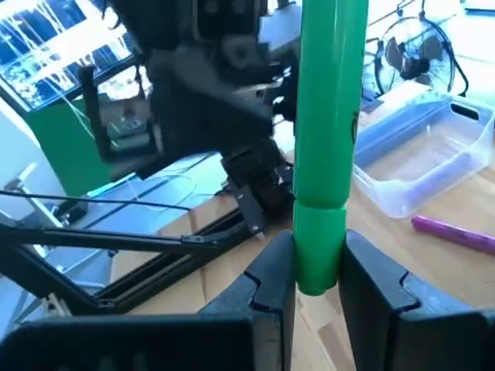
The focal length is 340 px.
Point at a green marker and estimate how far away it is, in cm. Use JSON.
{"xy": [334, 25], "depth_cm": 7.4}
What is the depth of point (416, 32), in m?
2.068
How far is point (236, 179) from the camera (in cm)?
53.6
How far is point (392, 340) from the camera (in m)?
0.062
